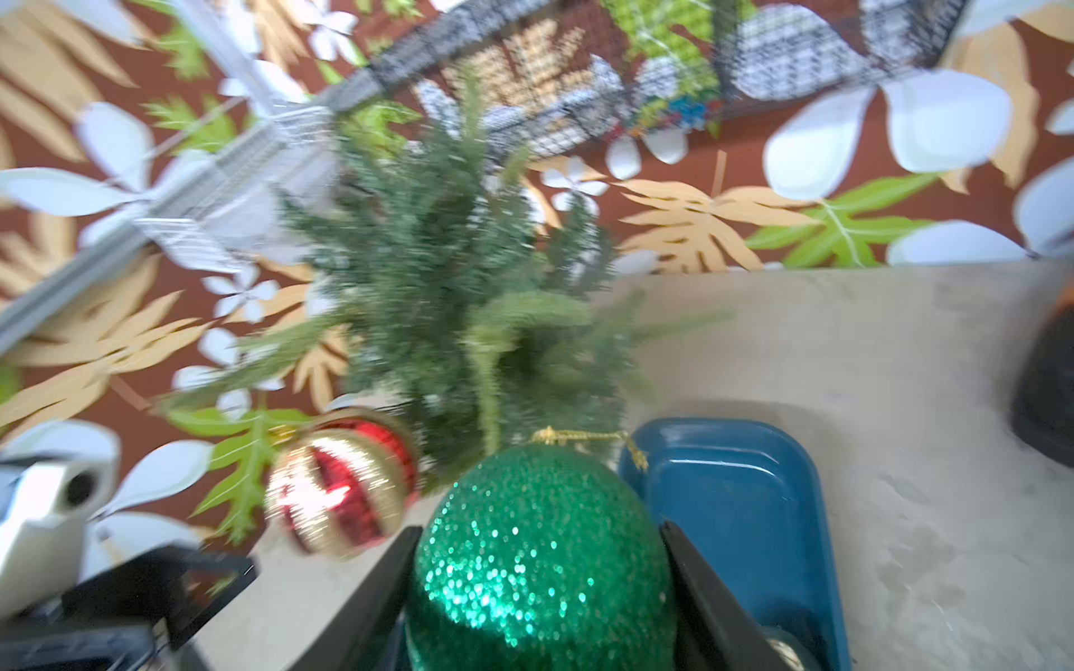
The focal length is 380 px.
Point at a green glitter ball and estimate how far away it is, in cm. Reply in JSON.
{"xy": [542, 583], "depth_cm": 6.5}
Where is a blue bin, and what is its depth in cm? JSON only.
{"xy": [733, 483], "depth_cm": 37.9}
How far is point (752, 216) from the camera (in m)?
0.493
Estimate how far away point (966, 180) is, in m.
0.378
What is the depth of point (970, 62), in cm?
31.9
